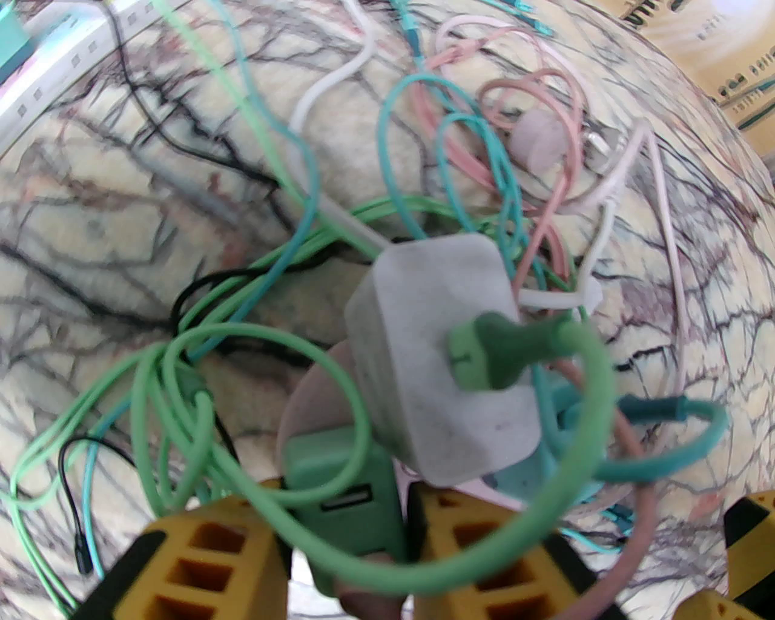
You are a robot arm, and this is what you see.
If a cord tied at the lens exactly reached the power strip, would it be too short for the white charger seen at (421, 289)?
a. no b. yes
Answer:
a. no
From which side of the photo should a sideways-moving cover start so that the power strip stays visible longer than the white charger, left or right?
a. right b. left
Answer:
a. right
Pulled directly away from the camera, would the power strip lead the way ahead of the white charger?
a. no b. yes
Answer:
b. yes
Picture this frame reflected across its horizontal center line. On which side of the white charger, right or left, does the power strip land?
a. right b. left
Answer:
b. left
